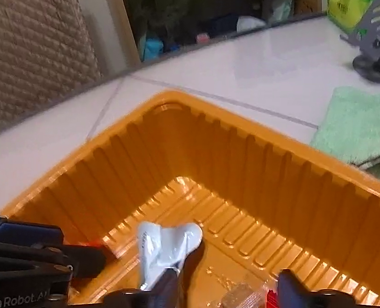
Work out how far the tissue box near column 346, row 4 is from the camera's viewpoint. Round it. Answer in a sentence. The distance from the camera to the tissue box near column 346, row 4 is 17 inches.
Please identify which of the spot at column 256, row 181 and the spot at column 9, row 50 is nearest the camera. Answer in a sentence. Comparing how far the spot at column 256, row 181 and the spot at column 9, row 50 are from the camera, the nearer is the spot at column 256, row 181.
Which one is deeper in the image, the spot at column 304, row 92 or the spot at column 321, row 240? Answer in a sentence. Comparing the spot at column 321, row 240 with the spot at column 304, row 92, the object at greater depth is the spot at column 304, row 92.
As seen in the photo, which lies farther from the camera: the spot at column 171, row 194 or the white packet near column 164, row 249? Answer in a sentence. Between the spot at column 171, row 194 and the white packet near column 164, row 249, the more distant from the lens is the spot at column 171, row 194.
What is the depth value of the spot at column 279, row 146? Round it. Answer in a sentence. Along the camera's viewing axis, the spot at column 279, row 146 is 8 inches out.
